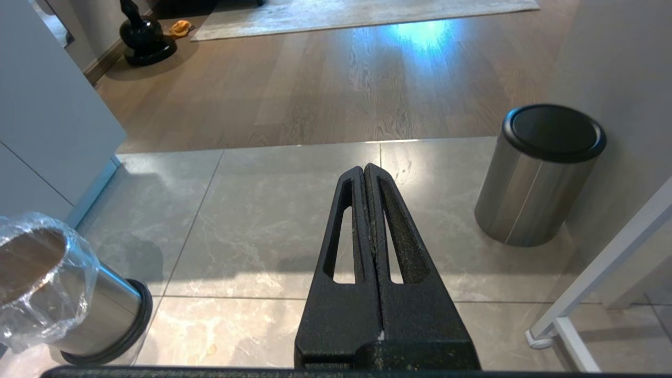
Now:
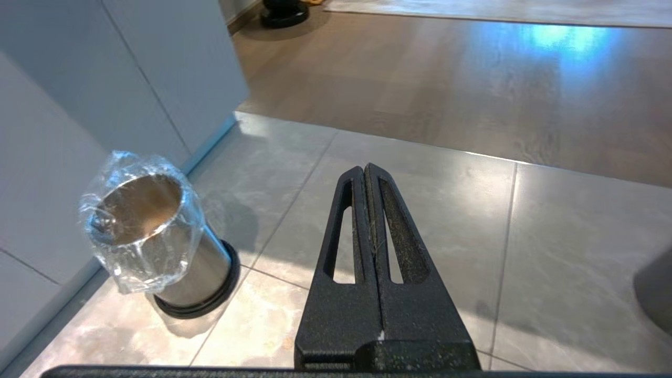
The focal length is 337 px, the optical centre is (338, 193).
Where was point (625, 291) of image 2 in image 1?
[470, 220]
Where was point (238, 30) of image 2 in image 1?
[103, 74]
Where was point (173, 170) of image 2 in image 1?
[52, 221]
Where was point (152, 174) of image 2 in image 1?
[28, 231]
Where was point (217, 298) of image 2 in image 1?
[133, 333]
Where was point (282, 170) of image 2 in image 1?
[176, 199]
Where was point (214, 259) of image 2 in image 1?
[121, 297]
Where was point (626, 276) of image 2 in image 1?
[469, 210]
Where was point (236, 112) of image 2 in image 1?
[118, 155]
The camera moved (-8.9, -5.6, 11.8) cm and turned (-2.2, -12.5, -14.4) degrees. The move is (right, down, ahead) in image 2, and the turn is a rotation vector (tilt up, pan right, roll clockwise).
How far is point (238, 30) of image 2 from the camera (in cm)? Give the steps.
Same point in image 1: (103, 74)
Lens distortion: small
With the camera's turn undone = (103, 74) rotated by (2.2, 12.5, 14.4) degrees = (229, 31)
Disparity in x = 229 - 238 = -9 px, too small to triangulate
Depth ≈ 189.8 cm
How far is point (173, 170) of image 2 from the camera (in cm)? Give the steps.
Same point in image 1: (52, 221)
Lens distortion: small
With the camera's turn undone = (52, 221) rotated by (2.2, 12.5, 14.4) degrees = (163, 151)
Disparity in y = 151 - 170 = -19 px
Pixels from centre = 151 - 193 = -42 px
Depth = (focal length × move down - pixels from centre × move ahead) / disparity = (337 × (-5.6) - (-42) × 11.8) / (-19) = (-1887.2 - (-495.6)) / (-19) = -1391.6 / (-19) = 73.2 cm
